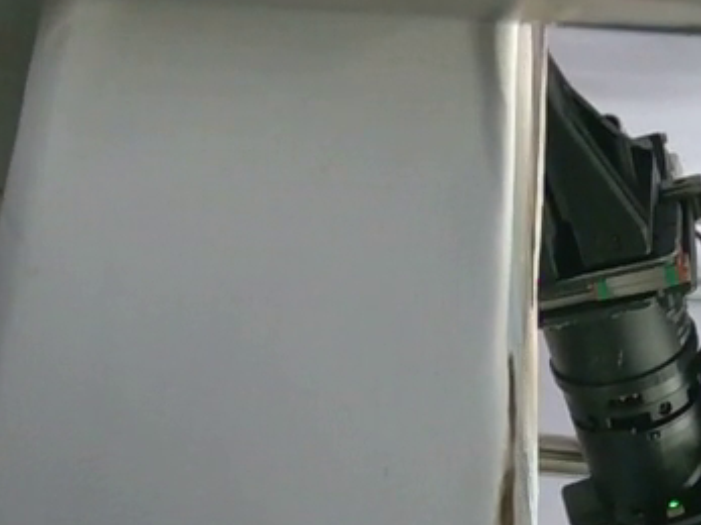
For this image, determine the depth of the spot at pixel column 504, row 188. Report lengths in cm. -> 7
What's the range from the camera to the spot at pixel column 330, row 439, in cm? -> 7
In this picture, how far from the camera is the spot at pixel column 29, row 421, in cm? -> 8
